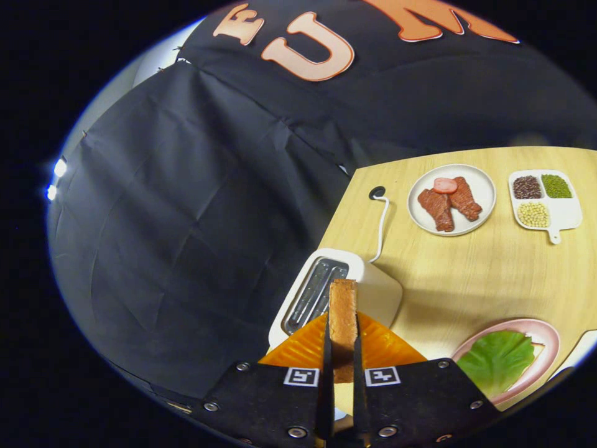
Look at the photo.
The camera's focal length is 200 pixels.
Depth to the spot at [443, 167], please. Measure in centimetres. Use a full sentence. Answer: The z-distance from the camera to the spot at [443, 167] is 38.8 centimetres.
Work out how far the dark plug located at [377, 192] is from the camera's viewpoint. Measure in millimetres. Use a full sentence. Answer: The camera is separated from the dark plug located at [377, 192] by 576 millimetres.
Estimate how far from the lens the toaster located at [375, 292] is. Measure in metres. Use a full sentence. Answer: Along the camera's viewing axis, the toaster located at [375, 292] is 0.260 metres out.
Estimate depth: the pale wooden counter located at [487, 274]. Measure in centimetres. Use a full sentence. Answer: The camera is separated from the pale wooden counter located at [487, 274] by 21.8 centimetres.
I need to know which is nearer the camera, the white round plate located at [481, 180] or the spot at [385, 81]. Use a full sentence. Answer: Of the white round plate located at [481, 180] and the spot at [385, 81], the camera is closer to the white round plate located at [481, 180].
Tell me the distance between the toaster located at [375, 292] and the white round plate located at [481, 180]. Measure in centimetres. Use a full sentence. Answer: The real-world distance between the toaster located at [375, 292] and the white round plate located at [481, 180] is approximately 36.2 centimetres.
